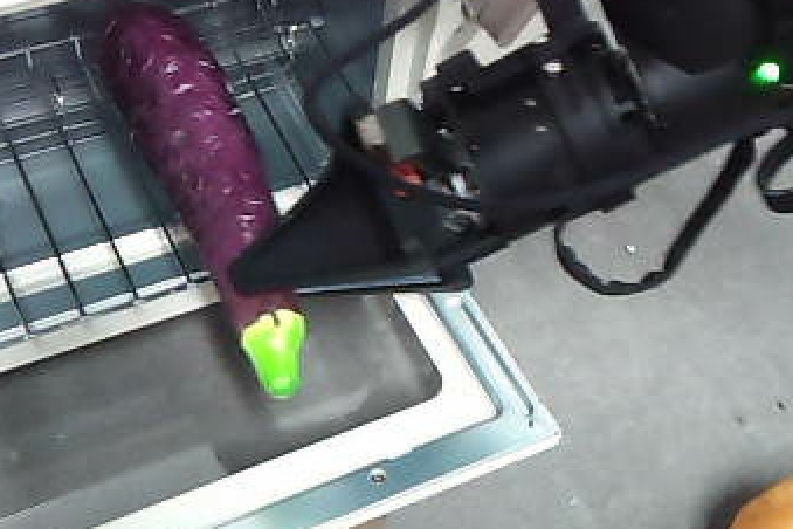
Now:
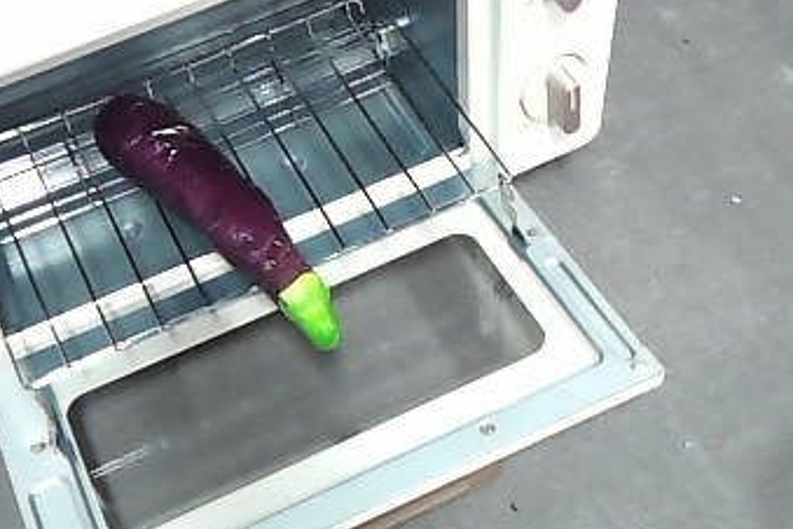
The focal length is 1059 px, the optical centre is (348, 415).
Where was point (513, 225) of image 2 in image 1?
hidden
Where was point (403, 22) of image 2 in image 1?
[317, 22]
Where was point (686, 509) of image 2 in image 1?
out of view
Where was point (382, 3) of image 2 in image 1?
[297, 0]
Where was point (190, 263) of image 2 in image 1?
[63, 257]
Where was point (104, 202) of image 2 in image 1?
out of view
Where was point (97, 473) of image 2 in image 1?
out of view
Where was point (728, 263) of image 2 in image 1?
[620, 314]
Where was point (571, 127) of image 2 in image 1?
hidden
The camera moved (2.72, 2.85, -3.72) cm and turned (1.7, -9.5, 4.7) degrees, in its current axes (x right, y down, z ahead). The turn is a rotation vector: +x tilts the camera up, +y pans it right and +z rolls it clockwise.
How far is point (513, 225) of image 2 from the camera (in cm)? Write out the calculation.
In image 1: hidden, so can't triangulate
Depth ≈ 53.6 cm
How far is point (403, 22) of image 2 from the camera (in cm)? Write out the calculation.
In image 1: (317, 22)
Lens distortion: small
With the camera's turn undone = (317, 22) rotated by (-1.7, 9.5, -4.7) degrees = (462, 52)
Parallax in x = 462 - 403 = 59 px
Pixels from centre = 462 - 348 = 114 px
Depth = (focal length · move right - pixels from centre · move ahead) / parallax = (1059 · 2.72 - 114 · (-3.72)) / 59 = (2880.48 - (-424.08)) / 59 = 3304.56 / 59 = 56.0 cm
